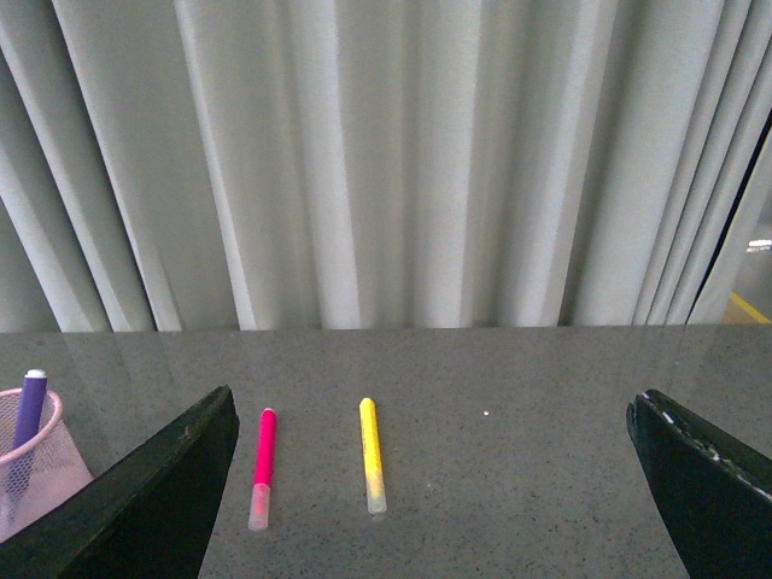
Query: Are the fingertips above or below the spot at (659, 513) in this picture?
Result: In the picture, the fingertips are above the spot at (659, 513).
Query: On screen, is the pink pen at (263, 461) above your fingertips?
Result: No.
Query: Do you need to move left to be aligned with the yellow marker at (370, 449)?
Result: Yes
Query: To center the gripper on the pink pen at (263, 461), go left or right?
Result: For the pink pen at (263, 461), it's left.
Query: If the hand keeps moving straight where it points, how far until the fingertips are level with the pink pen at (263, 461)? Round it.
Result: The pink pen at (263, 461) is 9in ahead.
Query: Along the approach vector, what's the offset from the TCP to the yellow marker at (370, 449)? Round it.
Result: 10in along the approach axis.
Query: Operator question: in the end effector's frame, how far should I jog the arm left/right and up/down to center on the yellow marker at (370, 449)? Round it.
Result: It's 1in left and 11in down in the gripper's frame.
